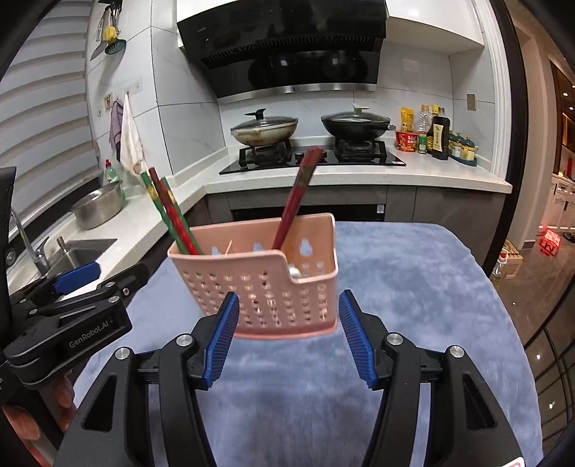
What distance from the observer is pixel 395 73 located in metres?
0.883

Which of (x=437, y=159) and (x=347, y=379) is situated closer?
(x=347, y=379)

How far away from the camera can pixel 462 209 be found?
701mm

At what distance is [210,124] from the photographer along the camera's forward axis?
1.054 m

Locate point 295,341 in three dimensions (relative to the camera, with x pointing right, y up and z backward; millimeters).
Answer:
(9, -129, -268)

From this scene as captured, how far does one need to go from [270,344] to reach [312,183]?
58.5cm

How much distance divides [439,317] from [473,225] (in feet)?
2.580

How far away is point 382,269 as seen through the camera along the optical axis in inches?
13.99

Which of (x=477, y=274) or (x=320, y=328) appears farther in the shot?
(x=477, y=274)

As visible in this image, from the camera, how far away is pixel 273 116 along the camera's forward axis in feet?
3.031

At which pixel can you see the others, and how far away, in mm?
[295,201], 230 mm

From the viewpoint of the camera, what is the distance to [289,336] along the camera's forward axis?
0.275 m

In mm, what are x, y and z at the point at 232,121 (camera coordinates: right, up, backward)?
(-341, 724, -1176)

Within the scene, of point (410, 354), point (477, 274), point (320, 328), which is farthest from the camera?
point (477, 274)

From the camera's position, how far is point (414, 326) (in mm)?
250

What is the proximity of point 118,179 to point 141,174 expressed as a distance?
0.882m

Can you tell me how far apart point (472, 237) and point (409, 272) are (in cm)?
76.1

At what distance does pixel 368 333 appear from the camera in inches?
3.23
